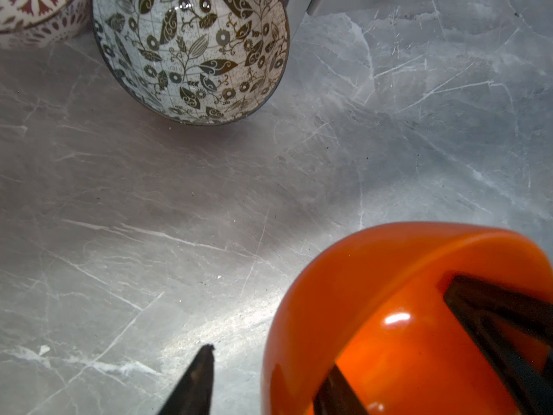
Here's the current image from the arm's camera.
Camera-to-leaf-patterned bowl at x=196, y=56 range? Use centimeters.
20

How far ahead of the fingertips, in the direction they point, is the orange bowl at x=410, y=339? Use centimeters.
4

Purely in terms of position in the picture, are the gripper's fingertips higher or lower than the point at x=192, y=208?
lower

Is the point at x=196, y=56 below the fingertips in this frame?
no

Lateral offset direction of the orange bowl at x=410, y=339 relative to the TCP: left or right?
right

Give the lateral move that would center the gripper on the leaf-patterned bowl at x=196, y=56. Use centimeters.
left 5

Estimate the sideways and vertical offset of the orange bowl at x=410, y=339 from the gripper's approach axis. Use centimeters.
right 8, down 3

